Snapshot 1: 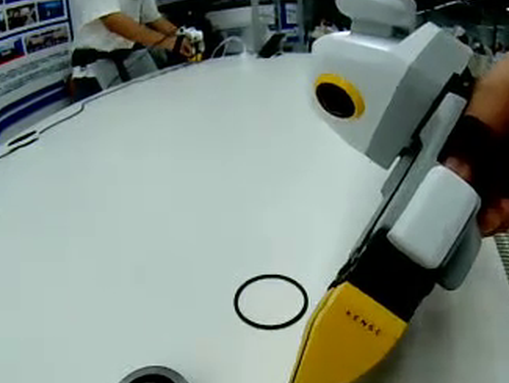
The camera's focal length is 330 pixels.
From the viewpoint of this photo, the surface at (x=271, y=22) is 269cm away.
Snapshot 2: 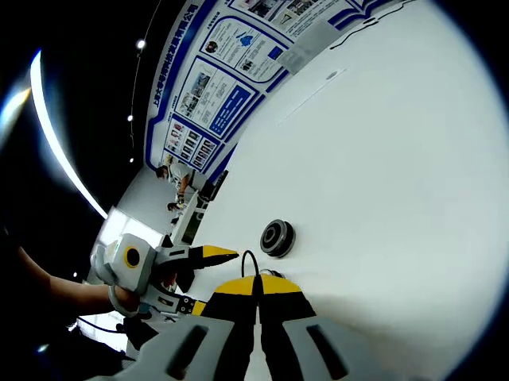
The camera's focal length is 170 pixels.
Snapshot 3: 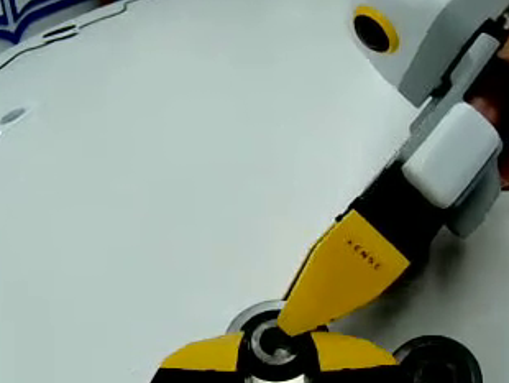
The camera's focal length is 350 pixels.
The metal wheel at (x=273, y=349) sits 13cm from the camera.
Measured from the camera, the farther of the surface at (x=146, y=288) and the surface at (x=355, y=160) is the surface at (x=355, y=160).
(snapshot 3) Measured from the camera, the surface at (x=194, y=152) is 26cm away.
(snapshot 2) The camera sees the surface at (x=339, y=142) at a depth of 20cm.
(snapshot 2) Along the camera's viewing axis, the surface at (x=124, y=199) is 358cm out.
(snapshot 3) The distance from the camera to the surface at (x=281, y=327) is 12cm.
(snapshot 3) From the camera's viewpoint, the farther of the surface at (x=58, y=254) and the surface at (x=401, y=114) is the surface at (x=401, y=114).
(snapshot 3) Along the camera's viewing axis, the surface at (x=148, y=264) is 18cm out.
